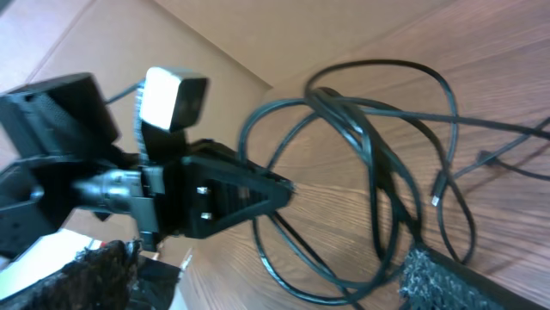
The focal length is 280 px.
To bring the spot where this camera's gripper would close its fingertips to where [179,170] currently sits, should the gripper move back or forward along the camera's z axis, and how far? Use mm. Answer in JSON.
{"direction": "forward", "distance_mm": 106}

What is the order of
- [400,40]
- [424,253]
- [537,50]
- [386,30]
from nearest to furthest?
[424,253], [537,50], [400,40], [386,30]

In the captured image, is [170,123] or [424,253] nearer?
[424,253]

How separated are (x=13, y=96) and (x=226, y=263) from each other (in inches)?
24.87

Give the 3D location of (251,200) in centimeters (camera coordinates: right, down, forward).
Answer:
(-1.6, 3.5, 21.2)

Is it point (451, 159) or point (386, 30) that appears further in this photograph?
point (386, 30)

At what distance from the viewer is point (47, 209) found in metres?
0.225

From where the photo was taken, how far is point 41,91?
7.56 inches

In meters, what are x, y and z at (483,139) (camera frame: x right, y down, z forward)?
(0.258, -0.017, 0.338)

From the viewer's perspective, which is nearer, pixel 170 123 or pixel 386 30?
pixel 170 123

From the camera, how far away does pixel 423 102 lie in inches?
17.40

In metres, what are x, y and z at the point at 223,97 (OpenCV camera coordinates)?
(-0.183, -0.210, 1.050)

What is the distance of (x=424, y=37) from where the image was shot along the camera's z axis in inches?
20.13

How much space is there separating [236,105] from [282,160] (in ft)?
1.382

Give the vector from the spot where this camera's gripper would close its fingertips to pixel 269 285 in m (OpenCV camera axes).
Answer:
(-0.006, 0.223, 0.450)

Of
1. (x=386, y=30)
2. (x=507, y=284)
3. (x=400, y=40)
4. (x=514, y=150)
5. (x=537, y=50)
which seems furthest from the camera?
(x=386, y=30)

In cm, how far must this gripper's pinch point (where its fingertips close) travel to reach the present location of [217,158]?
13.2

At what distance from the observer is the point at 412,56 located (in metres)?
0.514

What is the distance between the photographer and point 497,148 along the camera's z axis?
1.054 feet

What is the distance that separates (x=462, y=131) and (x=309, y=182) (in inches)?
11.80

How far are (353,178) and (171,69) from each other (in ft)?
1.241

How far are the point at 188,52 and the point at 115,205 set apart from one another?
34.40 inches

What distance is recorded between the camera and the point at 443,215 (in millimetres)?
336

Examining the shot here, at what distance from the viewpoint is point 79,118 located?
0.210m

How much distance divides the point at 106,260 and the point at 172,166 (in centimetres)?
11.9

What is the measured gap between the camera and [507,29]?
380mm

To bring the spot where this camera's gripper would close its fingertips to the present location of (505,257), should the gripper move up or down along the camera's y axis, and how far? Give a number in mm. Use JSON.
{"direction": "down", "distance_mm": 66}
